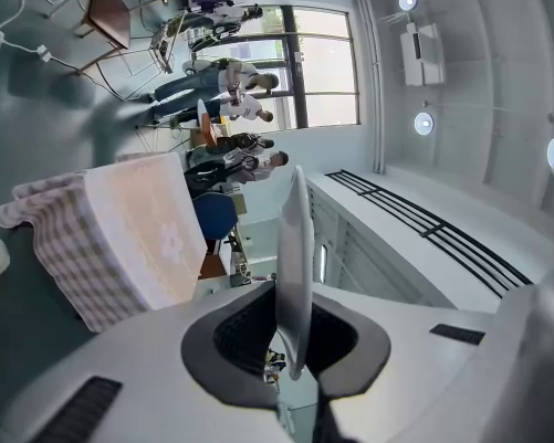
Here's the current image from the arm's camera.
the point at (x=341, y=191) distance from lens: 2838 millimetres.
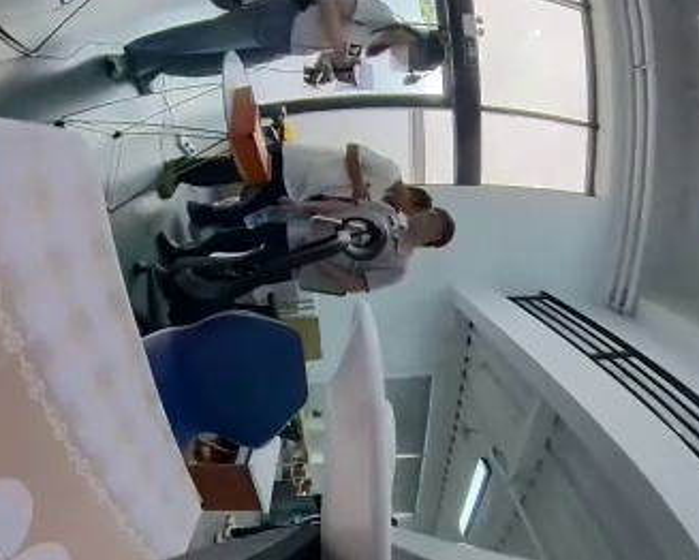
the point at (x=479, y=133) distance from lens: 3517 millimetres.
